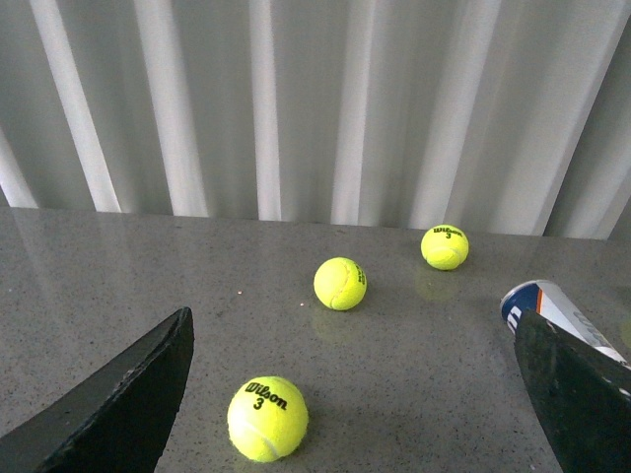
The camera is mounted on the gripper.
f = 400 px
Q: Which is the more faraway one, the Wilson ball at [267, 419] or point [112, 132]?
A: Point [112, 132].
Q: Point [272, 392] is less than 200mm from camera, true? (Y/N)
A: N.
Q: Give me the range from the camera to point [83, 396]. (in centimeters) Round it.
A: ~7cm.
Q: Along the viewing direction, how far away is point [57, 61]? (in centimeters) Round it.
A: ~56cm.
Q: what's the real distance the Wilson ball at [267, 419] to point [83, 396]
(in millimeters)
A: ~268mm.
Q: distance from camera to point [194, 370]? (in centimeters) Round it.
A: ~42cm.
